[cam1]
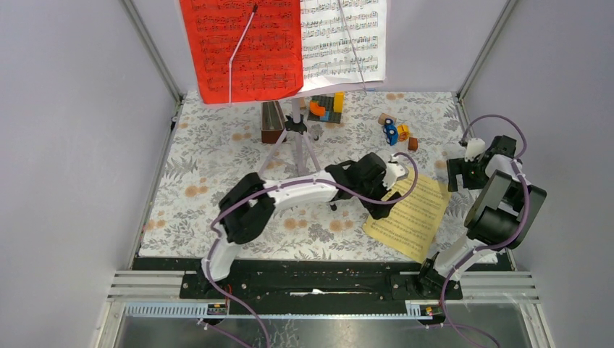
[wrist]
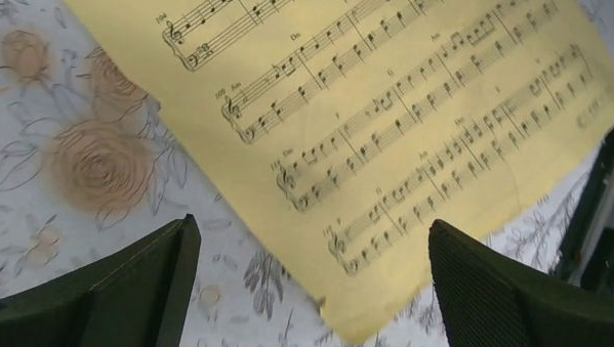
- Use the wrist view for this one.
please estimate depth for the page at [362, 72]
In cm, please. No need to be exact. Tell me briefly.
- The depth is 21 centimeters.
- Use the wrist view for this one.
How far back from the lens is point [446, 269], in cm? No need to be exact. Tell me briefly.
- I'd estimate 13 centimeters.
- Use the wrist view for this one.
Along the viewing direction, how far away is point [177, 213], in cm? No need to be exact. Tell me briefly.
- Point [177, 213] sits about 21 centimeters away.
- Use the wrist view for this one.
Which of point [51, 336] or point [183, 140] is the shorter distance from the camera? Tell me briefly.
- Going with point [51, 336].
